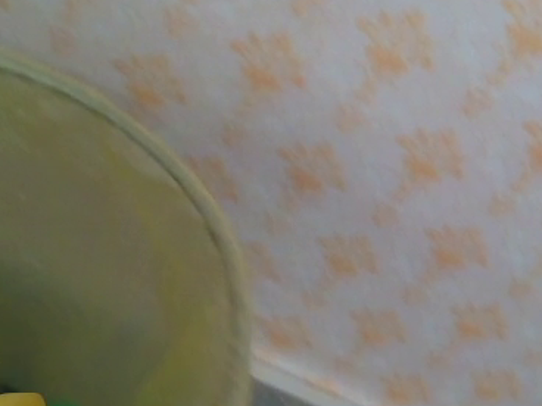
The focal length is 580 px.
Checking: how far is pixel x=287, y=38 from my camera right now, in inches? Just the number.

16.2

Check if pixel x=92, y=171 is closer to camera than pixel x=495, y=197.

yes

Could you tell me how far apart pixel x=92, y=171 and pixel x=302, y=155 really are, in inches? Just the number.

7.5

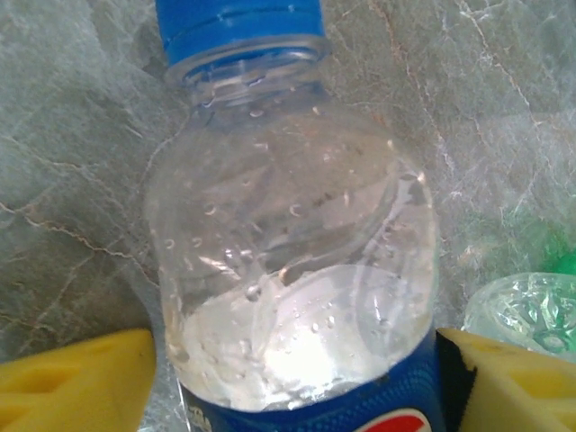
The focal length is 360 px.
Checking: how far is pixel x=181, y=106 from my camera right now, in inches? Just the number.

3.3

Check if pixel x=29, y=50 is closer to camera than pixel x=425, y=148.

yes

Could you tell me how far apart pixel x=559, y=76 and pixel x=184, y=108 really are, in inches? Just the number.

6.2

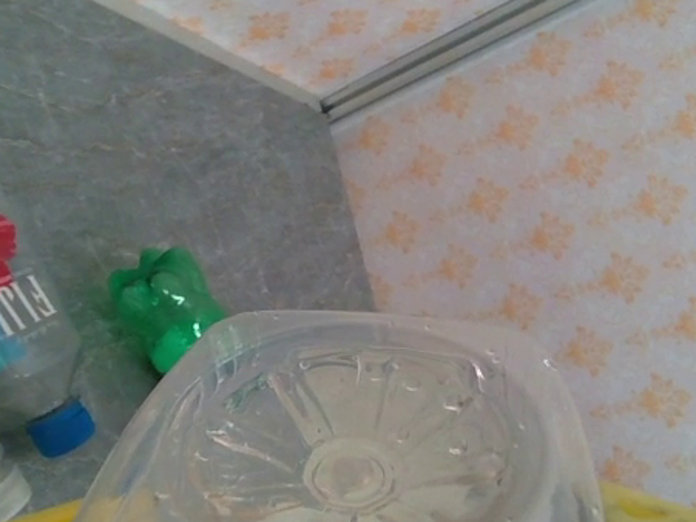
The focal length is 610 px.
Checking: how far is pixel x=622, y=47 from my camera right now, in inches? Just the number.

27.4

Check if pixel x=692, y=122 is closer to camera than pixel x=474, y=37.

yes

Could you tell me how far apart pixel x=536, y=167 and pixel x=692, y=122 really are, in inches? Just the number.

6.7

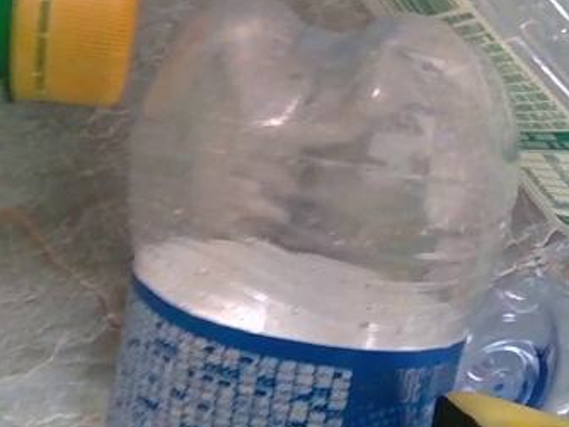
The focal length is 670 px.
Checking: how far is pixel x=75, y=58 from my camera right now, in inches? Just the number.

3.7

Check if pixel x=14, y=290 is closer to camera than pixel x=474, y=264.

no

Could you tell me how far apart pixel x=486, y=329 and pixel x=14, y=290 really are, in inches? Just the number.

4.2

